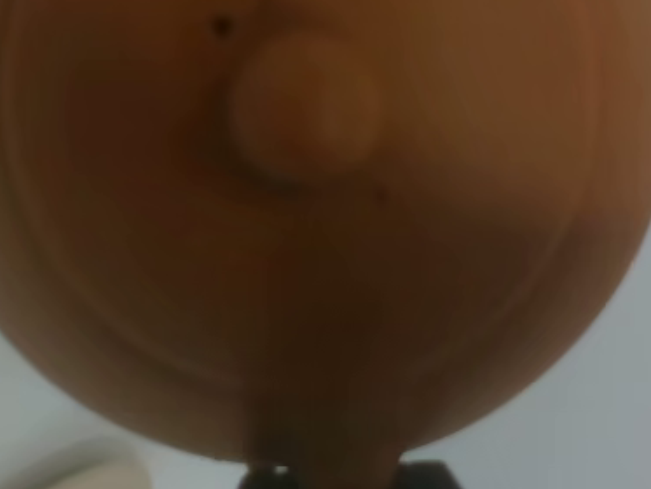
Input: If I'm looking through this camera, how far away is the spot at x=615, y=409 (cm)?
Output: 51.5 centimeters.
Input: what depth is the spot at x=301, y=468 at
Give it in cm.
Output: 10.8 centimeters.
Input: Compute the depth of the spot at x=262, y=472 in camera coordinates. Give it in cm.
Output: 11.2 centimeters.
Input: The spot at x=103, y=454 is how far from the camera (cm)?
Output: 36.3 centimeters.
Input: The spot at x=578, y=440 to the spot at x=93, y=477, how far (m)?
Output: 0.269 meters.
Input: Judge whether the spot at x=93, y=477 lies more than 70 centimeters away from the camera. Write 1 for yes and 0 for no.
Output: 0
